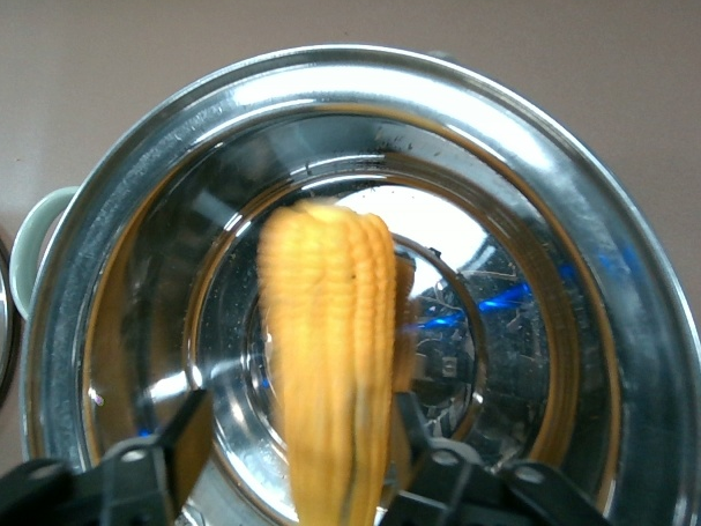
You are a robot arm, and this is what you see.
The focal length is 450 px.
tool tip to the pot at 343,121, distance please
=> 113 millimetres
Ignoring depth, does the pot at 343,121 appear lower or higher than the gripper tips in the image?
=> higher
